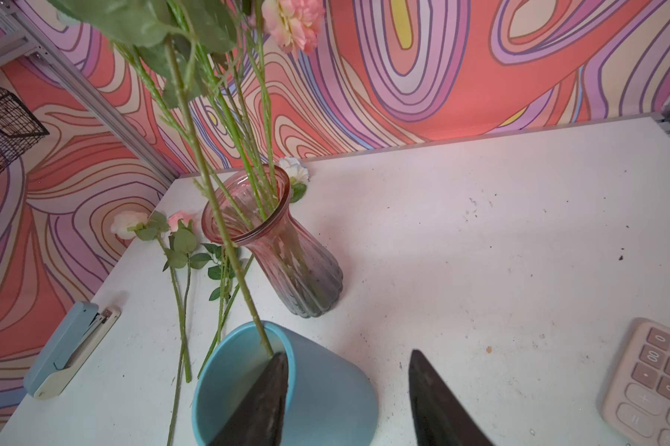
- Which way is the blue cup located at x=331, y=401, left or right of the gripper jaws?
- Left.
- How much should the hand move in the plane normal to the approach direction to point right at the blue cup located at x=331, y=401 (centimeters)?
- 1.1 cm to the left; 11.1 cm down.
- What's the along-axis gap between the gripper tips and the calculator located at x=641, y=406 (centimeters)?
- About 8.1 cm.
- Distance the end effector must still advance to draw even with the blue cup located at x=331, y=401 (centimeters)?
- About 5.0 cm.
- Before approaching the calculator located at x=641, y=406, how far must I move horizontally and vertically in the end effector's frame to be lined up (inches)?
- 11.1 in to the right; 6.5 in down.
